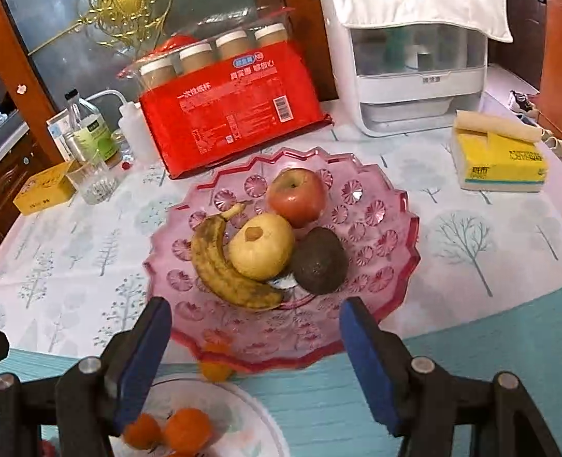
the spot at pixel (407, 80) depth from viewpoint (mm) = 397
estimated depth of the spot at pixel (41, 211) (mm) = 575
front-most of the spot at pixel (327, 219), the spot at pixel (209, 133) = spot at pixel (327, 219)
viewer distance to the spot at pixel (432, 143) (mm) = 458
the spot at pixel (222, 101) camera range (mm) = 463
